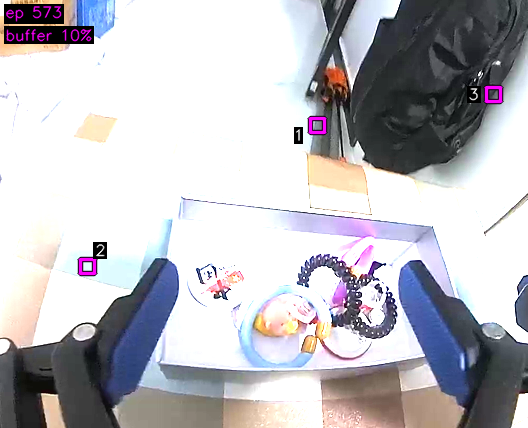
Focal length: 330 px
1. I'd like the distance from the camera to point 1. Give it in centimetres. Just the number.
103.3
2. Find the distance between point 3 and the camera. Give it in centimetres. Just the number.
38.1
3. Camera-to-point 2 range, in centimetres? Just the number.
20.3
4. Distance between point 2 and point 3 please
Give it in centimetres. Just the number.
54.5
